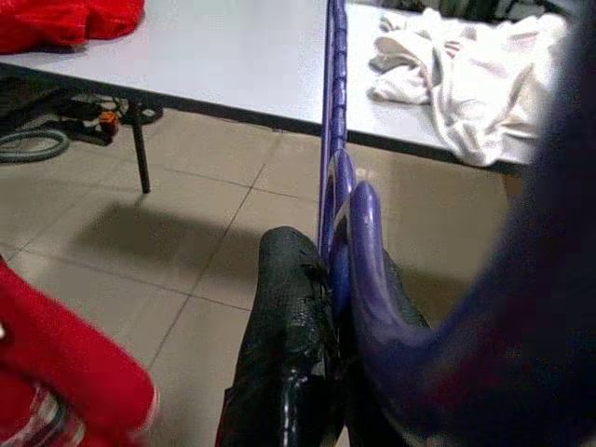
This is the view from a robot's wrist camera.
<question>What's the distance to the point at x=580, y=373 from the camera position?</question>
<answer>1.9 inches</answer>
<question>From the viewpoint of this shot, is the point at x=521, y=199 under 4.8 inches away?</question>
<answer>Yes</answer>
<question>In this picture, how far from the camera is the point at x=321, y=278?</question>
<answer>2.9 inches</answer>
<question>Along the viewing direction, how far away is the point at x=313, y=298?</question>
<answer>2.6 inches</answer>
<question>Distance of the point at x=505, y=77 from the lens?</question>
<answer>17.3 inches</answer>
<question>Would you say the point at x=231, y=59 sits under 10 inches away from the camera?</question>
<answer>No</answer>
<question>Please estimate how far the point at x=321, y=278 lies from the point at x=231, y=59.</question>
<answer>20.0 inches</answer>
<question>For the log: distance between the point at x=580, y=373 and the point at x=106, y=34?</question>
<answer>24.6 inches</answer>
